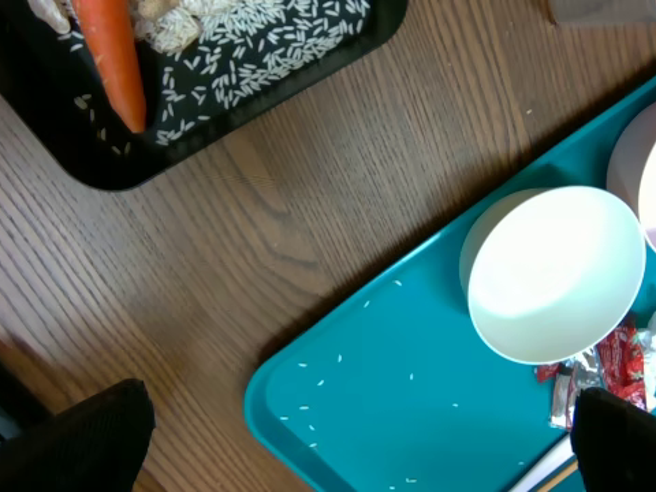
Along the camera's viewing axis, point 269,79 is 0.25 m out.
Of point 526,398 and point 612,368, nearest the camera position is point 612,368.
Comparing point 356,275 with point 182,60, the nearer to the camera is point 182,60.
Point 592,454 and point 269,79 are 0.23 m apart.
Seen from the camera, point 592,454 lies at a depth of 0.08 m.
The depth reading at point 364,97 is 0.26 m.
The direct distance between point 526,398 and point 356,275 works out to 0.18 m.
